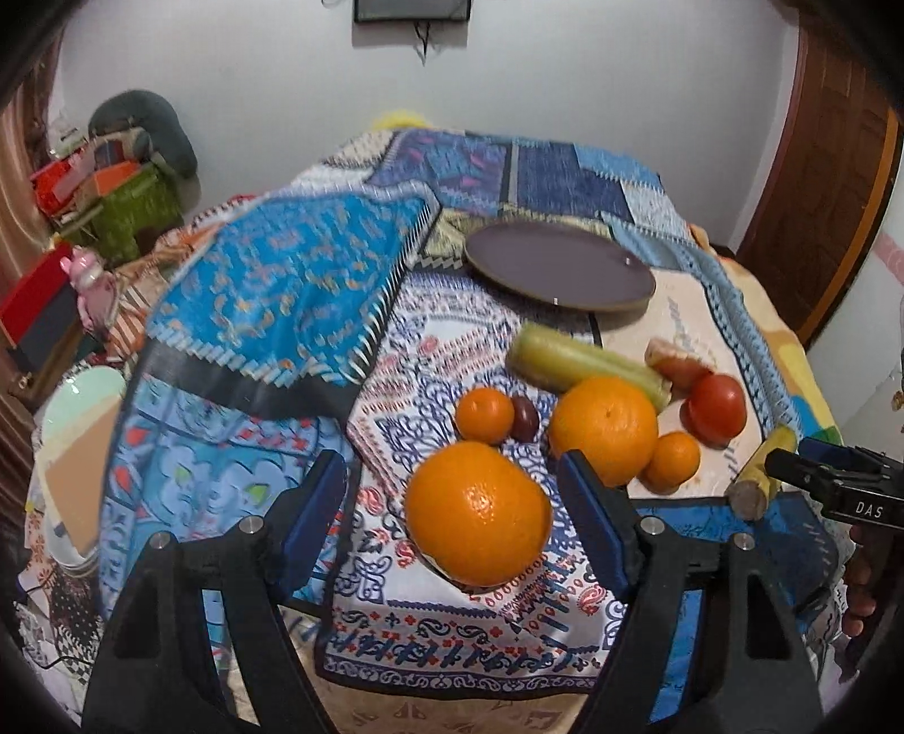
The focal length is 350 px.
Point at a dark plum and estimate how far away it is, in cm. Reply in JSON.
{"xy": [525, 417], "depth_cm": 20.2}
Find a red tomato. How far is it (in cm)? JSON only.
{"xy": [717, 408], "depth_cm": 18.3}
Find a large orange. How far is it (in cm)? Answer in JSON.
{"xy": [478, 513], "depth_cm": 11.8}
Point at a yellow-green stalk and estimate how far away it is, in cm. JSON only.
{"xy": [581, 363], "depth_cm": 21.1}
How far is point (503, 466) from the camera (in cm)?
13.2
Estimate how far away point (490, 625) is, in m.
0.115
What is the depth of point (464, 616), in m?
0.120
